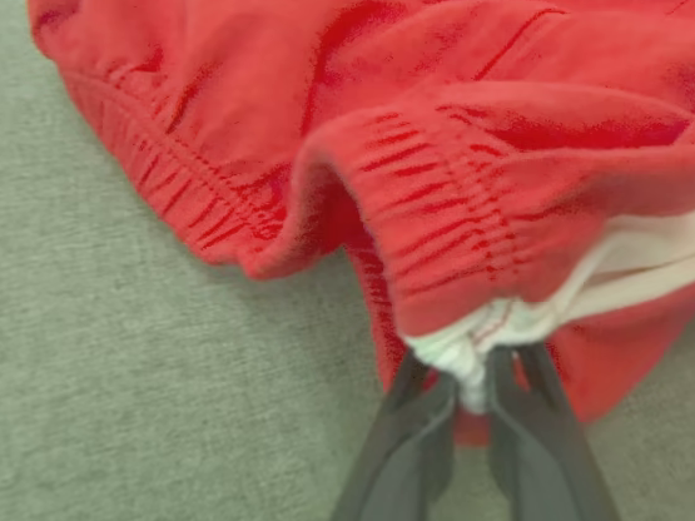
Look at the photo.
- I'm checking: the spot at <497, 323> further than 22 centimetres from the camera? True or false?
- false
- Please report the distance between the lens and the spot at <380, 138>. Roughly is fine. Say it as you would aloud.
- ten centimetres
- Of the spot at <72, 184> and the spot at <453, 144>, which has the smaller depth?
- the spot at <453, 144>
